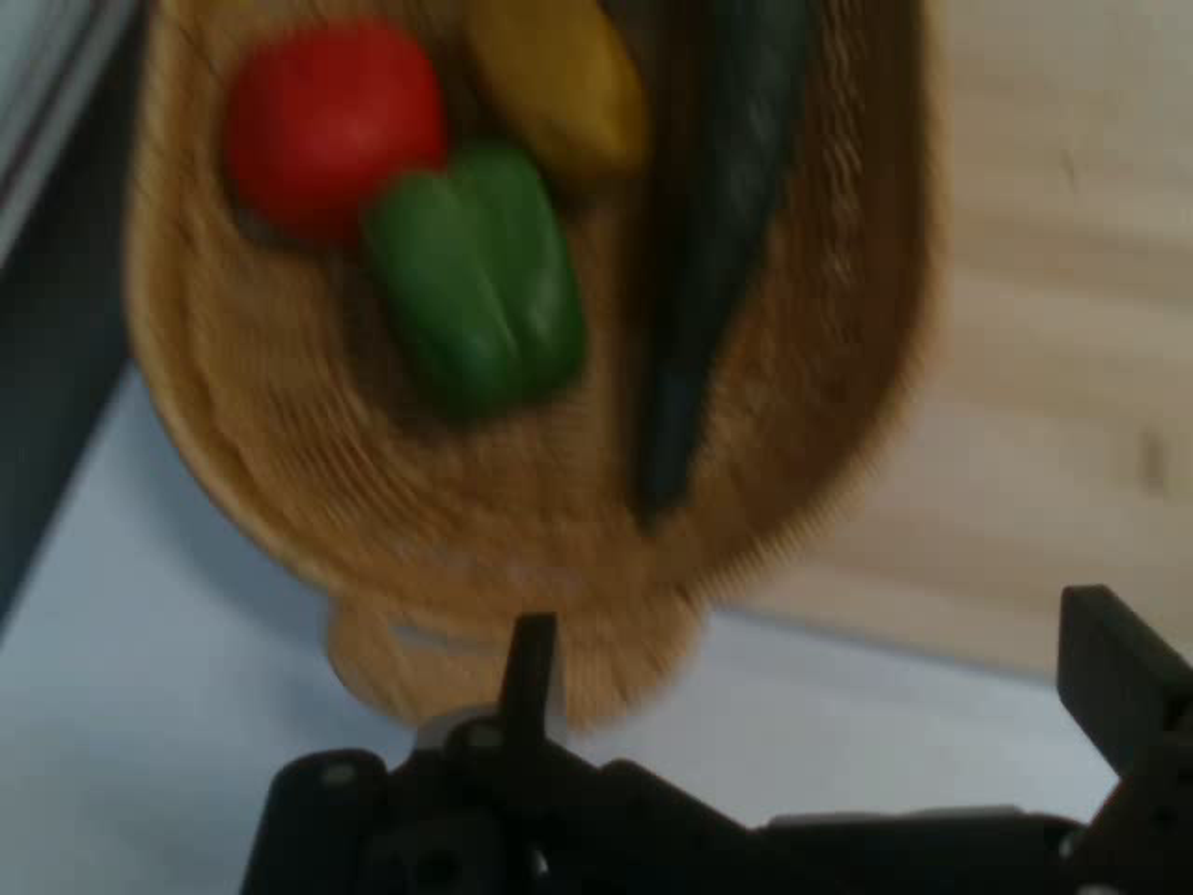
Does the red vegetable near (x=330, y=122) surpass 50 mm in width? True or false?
True.
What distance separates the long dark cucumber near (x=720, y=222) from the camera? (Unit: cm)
37.4
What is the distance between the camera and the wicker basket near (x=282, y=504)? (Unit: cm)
37.9
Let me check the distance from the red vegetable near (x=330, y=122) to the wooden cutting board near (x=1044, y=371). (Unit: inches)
10.4
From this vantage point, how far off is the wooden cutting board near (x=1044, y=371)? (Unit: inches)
16.2
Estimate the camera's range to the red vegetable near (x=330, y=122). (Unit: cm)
37.4
